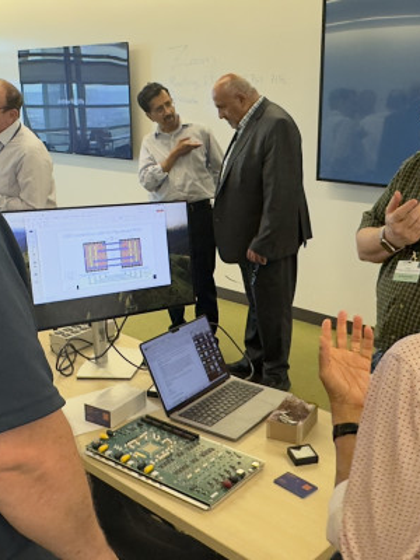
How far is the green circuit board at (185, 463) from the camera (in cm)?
127.6
